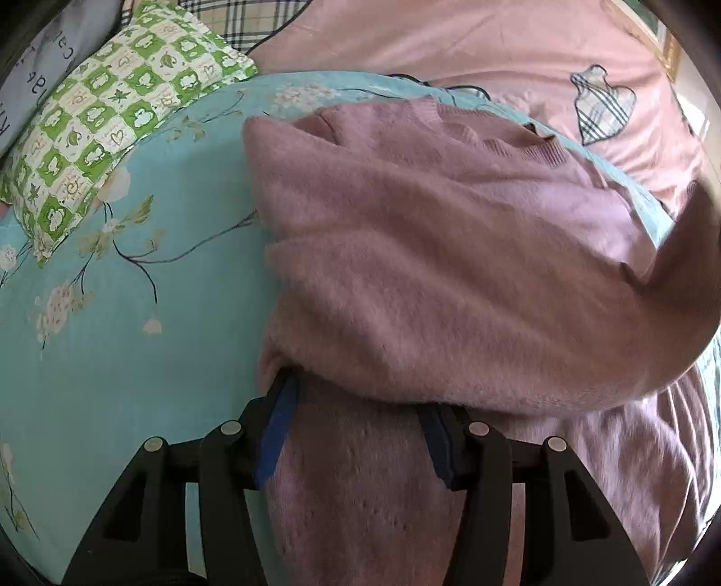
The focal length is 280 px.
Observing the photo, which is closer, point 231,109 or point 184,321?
point 184,321

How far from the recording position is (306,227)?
12.0 centimetres

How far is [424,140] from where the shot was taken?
18.3cm

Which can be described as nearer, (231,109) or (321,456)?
(321,456)

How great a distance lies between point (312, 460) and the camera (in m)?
0.097

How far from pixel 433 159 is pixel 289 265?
0.451 ft

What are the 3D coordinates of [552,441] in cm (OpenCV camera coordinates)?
(6.2, 4.4, 6.4)

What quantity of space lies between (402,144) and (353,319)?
0.498 feet

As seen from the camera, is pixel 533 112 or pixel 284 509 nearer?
pixel 284 509

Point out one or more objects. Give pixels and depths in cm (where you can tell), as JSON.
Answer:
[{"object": "green checked pillow", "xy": [117, 117]}, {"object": "pink sweater", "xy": [450, 253], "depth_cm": 11.9}]

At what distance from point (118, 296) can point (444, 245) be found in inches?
7.80

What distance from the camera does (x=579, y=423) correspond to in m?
0.102

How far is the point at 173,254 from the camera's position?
0.504 ft

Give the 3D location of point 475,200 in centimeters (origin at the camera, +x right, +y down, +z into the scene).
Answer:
(6.8, -5.8, 14.0)

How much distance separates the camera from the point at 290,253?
109 mm

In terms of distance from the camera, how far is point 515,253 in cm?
12.5

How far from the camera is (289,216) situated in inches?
4.81

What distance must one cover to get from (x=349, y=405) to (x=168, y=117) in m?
0.339
